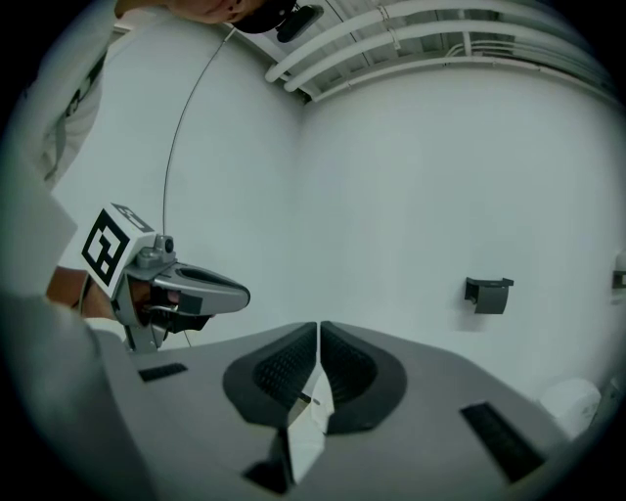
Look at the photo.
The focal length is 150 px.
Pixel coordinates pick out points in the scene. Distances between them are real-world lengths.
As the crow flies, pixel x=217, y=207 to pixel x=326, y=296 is 77.2 centimeters.
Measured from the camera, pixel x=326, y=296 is 86.2 centimeters away.
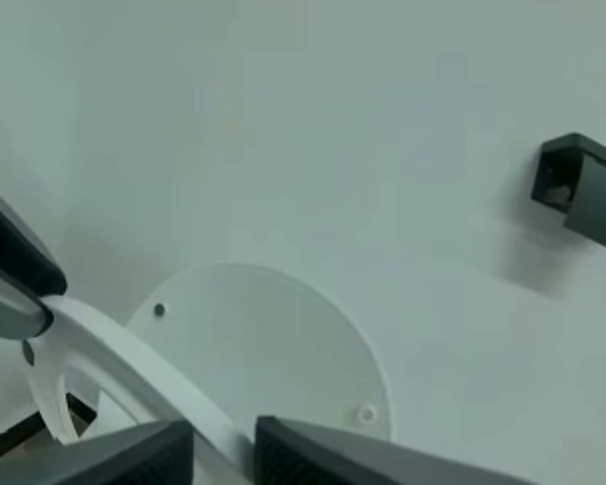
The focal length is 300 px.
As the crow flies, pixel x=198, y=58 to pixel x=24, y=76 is 40.6 centimeters.
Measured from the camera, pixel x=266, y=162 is 57.4 centimeters away.
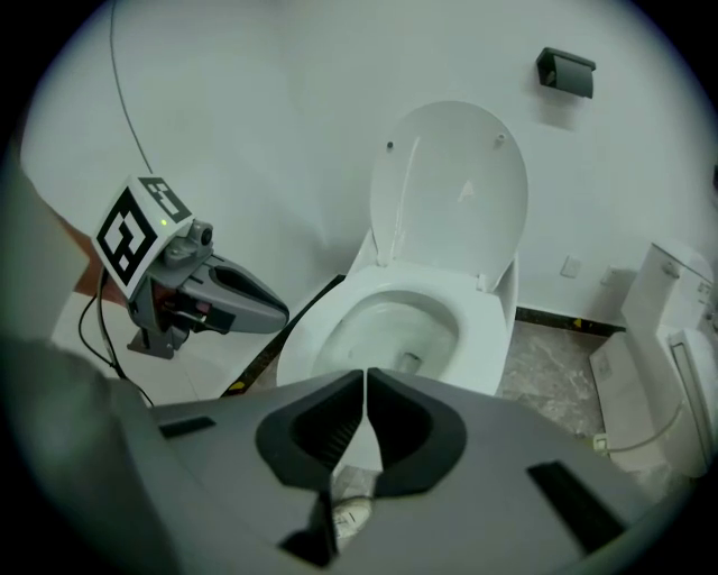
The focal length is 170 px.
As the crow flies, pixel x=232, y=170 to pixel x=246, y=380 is 85.8 centimeters.
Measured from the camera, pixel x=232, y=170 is 47.2 centimeters away.
